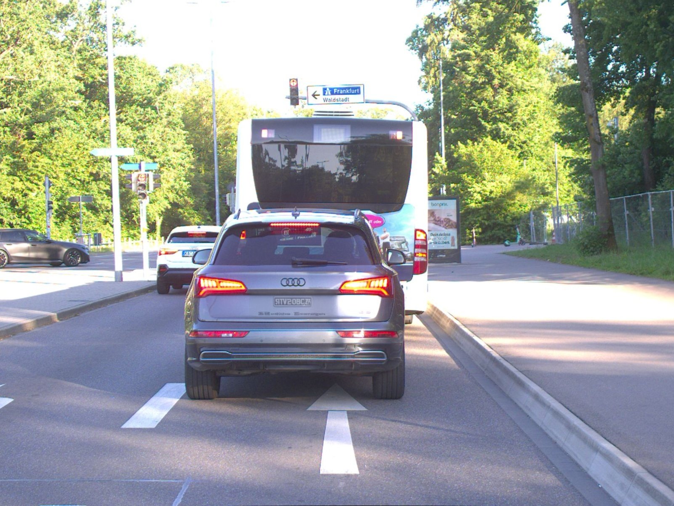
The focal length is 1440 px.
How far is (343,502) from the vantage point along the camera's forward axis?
799cm

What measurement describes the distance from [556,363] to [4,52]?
6768cm

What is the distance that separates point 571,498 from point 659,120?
52261 mm

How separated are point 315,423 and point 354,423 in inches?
11.9

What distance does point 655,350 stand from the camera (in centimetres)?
1466

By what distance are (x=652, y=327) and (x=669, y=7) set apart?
30.6 meters

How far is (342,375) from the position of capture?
12013 mm

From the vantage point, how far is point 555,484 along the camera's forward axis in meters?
8.50

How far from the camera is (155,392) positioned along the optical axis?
42.7 feet

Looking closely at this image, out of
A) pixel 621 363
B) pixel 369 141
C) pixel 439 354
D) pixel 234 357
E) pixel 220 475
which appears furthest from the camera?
pixel 369 141

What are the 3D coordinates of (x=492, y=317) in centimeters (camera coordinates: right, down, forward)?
(220, 91, 2046)

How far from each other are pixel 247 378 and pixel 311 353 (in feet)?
3.02

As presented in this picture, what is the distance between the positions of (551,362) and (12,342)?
25.7ft

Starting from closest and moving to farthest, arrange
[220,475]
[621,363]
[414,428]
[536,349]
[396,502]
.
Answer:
[396,502]
[220,475]
[414,428]
[621,363]
[536,349]

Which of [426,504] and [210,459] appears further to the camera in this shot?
[210,459]

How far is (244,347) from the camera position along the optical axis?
11575mm

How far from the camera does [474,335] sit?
1811 cm

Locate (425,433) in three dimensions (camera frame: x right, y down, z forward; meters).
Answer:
(0.65, 1.31, 10.55)

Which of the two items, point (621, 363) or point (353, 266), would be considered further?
point (621, 363)

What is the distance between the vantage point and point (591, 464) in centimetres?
907

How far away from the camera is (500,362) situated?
48.5 feet

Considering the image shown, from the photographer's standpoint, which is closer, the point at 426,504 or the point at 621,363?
the point at 426,504

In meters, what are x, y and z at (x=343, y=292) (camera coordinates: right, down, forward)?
(0.05, 0.31, 11.66)
